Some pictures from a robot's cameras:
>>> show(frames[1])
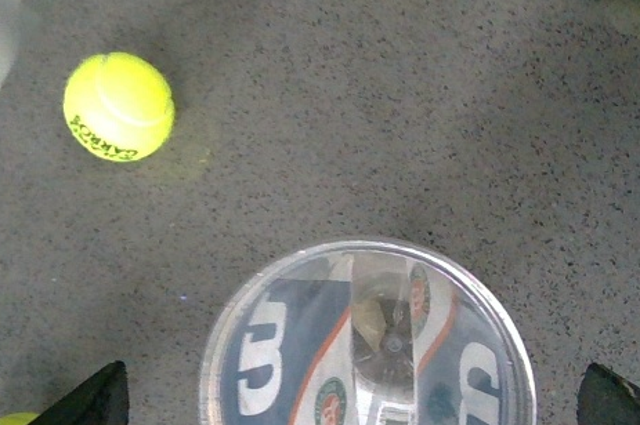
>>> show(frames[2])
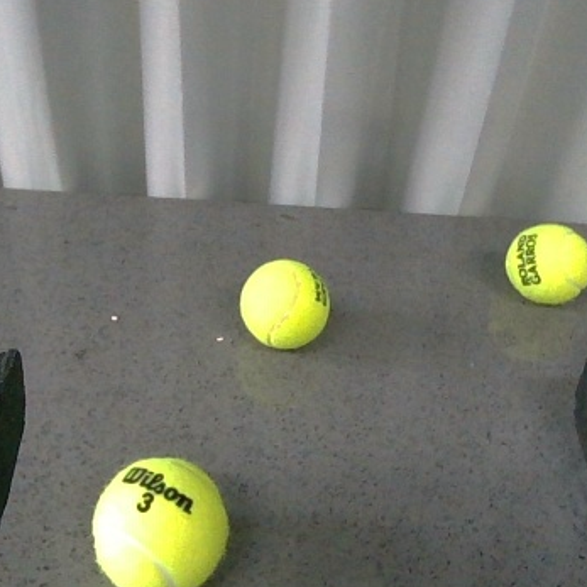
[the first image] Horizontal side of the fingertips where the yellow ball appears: left
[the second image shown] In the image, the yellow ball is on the left.
